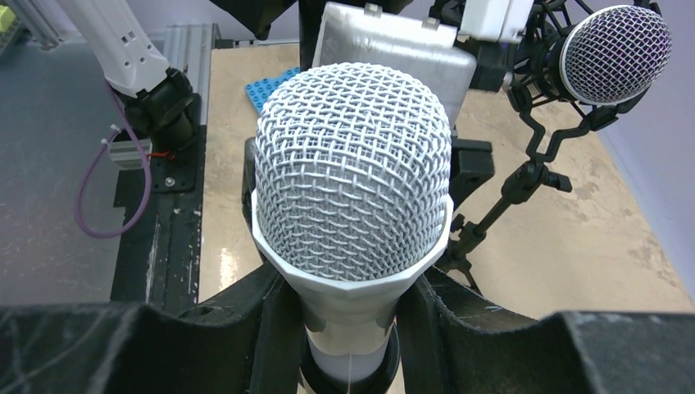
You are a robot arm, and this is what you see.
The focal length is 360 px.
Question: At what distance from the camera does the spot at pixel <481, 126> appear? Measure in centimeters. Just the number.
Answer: 64.7

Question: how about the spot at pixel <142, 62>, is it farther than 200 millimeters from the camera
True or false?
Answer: true

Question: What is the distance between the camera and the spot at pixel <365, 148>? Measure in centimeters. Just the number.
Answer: 6.3

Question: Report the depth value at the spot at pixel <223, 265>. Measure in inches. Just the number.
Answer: 19.8

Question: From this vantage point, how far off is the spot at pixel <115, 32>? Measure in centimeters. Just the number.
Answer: 39.0

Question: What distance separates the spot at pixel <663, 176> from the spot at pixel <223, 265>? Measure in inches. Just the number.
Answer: 28.1

